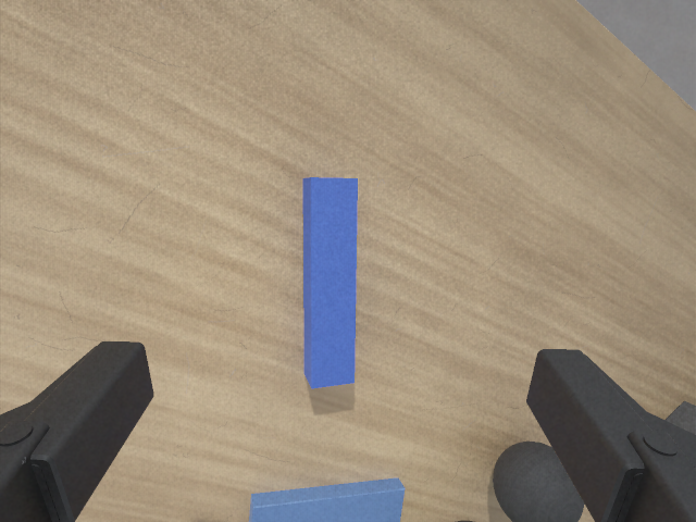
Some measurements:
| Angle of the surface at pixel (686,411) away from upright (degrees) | 0 |
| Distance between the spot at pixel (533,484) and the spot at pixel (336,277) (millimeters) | 139 |
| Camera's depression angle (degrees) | 70 |
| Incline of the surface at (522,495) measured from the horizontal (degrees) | 63 |
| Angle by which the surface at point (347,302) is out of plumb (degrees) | 90 |
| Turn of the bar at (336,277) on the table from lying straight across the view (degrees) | 89 |
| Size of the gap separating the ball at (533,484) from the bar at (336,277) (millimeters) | 98 |
